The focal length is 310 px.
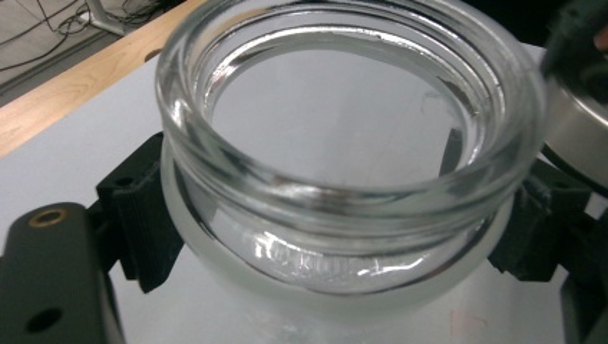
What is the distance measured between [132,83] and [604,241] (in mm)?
392

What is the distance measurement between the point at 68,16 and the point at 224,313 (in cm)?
199.7

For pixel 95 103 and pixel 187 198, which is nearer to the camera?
pixel 187 198

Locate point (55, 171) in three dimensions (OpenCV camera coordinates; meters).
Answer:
(-0.215, 0.000, 0.268)

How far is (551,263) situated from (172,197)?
0.327 ft

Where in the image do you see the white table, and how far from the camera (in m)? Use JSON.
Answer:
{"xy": [86, 129], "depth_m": 0.299}

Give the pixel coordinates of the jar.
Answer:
[344,179]

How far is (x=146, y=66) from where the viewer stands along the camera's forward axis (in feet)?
1.194

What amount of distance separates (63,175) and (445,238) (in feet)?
1.005

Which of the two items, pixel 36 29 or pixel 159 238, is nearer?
pixel 159 238

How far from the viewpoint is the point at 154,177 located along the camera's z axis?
8.0 centimetres

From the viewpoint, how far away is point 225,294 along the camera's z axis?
21.0 centimetres

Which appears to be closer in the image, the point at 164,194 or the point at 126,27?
the point at 164,194

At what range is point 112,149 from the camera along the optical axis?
0.933ft

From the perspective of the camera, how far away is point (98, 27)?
1553mm

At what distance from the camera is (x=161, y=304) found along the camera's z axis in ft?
0.669

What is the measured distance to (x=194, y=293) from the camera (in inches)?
8.24

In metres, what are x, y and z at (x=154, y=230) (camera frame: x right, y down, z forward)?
(-0.038, 0.015, 0.080)

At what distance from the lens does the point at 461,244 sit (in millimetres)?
80
